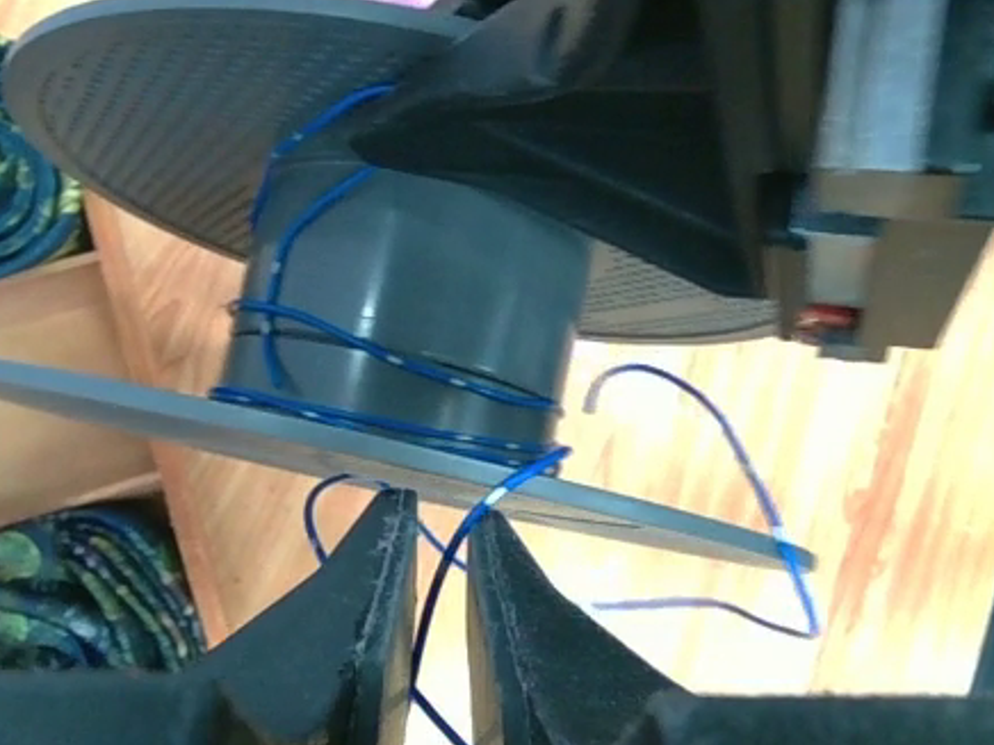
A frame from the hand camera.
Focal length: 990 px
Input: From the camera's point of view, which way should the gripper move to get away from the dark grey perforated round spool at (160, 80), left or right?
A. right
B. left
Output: A. right
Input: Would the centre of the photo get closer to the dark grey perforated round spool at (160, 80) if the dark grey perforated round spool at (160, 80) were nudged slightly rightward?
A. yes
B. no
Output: A. yes
